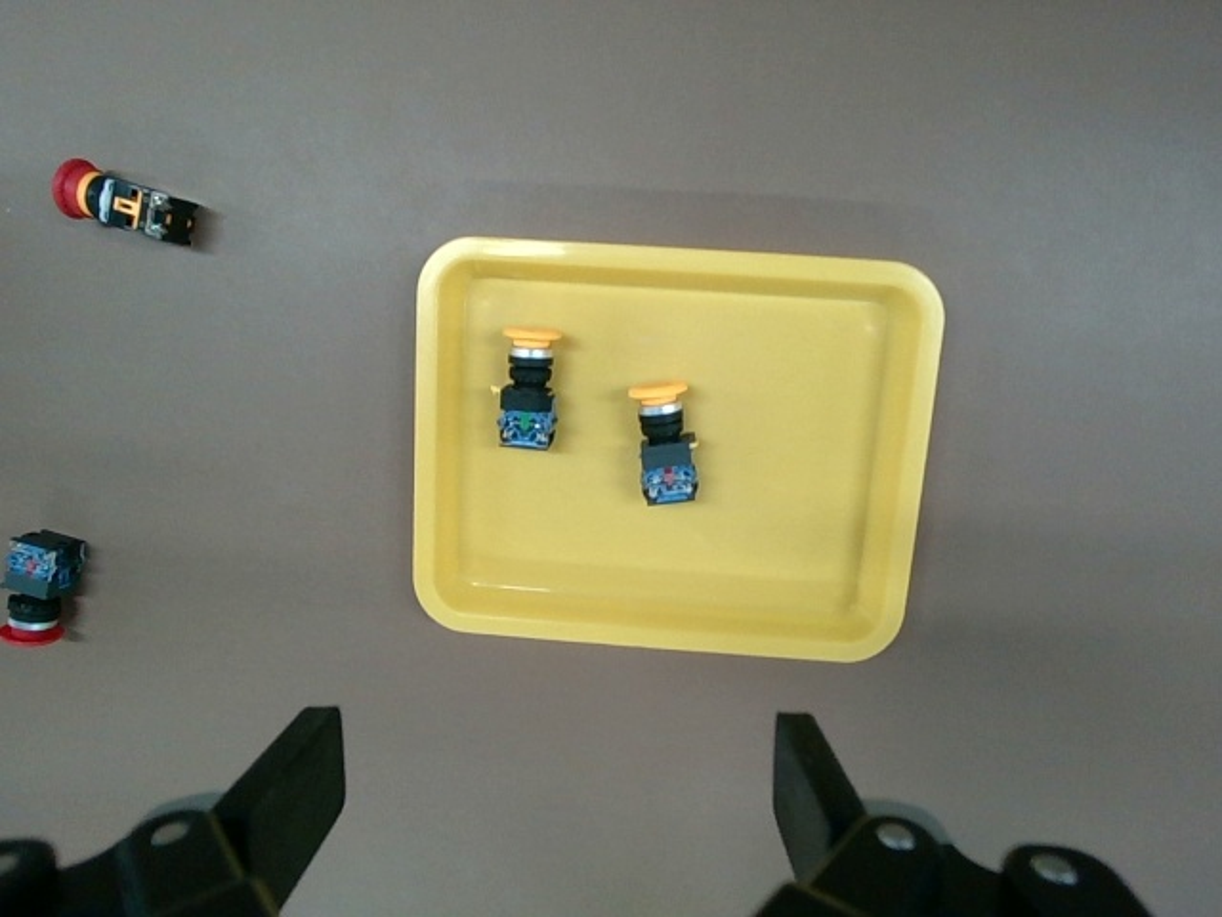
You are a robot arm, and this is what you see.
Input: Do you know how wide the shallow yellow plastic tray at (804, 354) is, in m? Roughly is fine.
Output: About 0.33 m
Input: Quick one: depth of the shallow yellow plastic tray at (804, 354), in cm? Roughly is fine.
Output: About 49 cm
